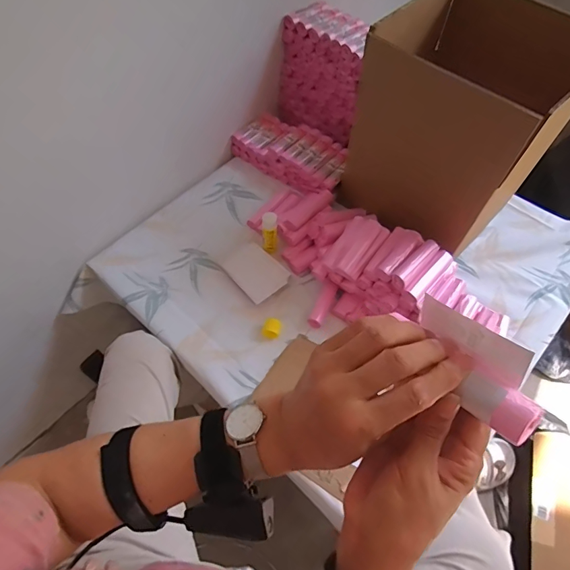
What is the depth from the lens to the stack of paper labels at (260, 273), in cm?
81.5
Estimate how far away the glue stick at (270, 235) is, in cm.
81.1
